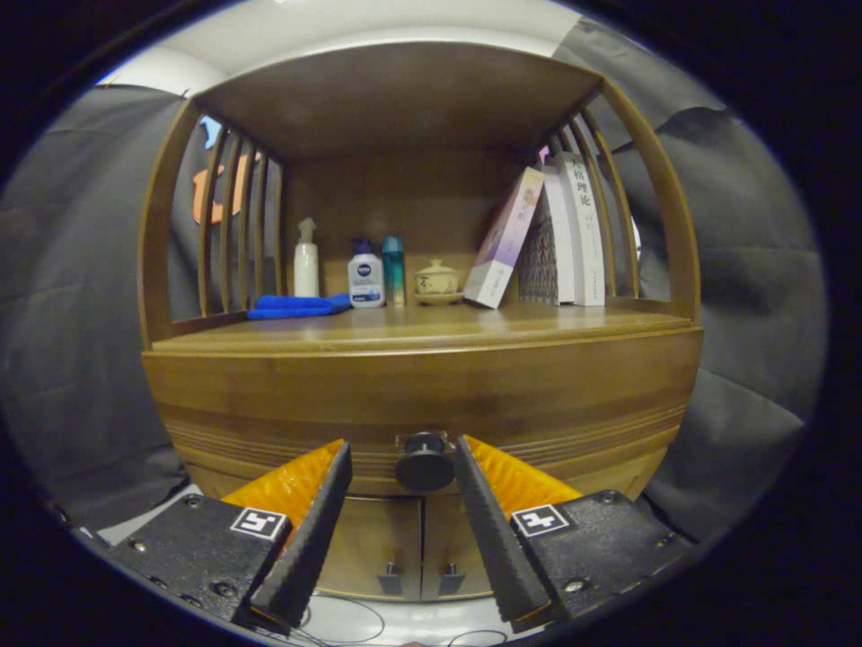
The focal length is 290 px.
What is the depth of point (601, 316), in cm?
22.8
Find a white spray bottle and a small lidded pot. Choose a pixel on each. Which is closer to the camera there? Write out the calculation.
White spray bottle: at (305, 260), depth ≈ 48.0 cm
Small lidded pot: at (438, 279), depth ≈ 43.4 cm
Comparison: 43.4 < 48.0
Closer to the camera: small lidded pot
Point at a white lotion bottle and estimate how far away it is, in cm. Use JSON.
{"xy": [365, 280], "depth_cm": 48.2}
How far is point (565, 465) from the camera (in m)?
0.182
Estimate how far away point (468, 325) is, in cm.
22.9
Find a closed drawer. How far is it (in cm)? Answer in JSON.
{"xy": [323, 400], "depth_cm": 18.6}
